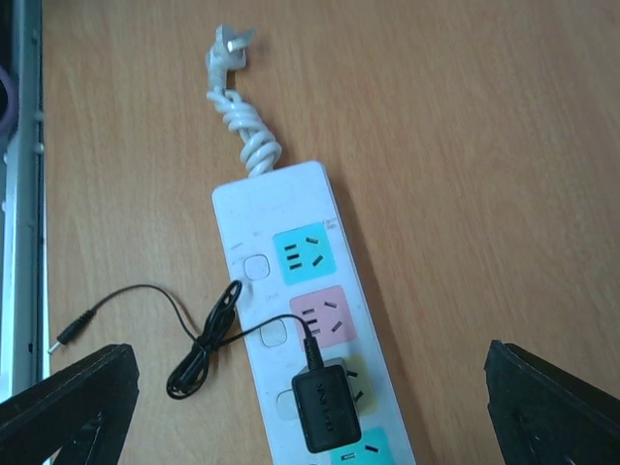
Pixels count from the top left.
* **camera-nearest of point [270, 16] and point [412, 235]:** point [412, 235]
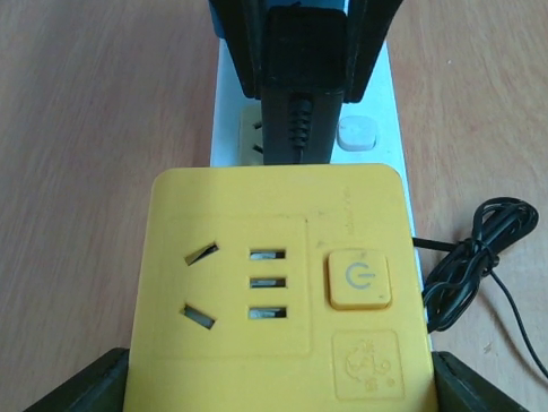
* **camera-nearest of point [315, 36] and point [379, 320]:** point [379, 320]
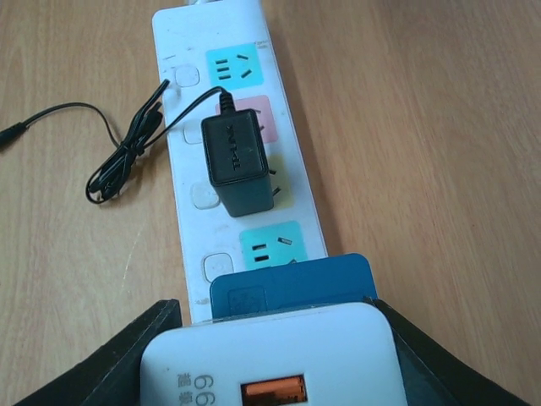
* **camera-nearest of point [433, 280] and point [199, 288]:** point [199, 288]
